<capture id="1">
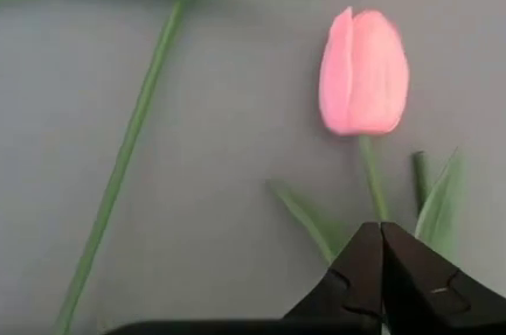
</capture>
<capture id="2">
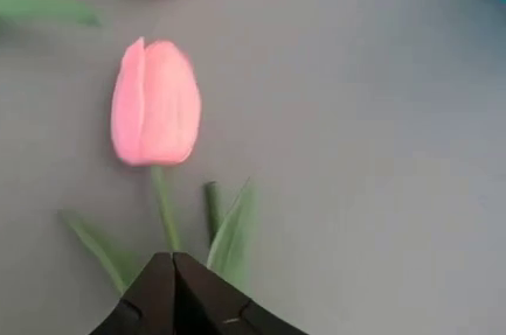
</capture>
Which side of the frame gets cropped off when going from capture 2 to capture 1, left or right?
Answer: right
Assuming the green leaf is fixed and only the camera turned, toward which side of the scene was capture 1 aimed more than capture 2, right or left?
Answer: left
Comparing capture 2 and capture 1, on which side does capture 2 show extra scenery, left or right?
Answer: right
